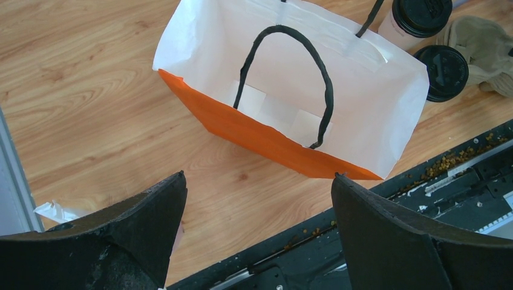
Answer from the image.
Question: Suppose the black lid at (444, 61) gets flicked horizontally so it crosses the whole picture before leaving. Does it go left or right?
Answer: Left.

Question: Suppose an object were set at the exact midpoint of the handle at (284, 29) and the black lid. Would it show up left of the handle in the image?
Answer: No.

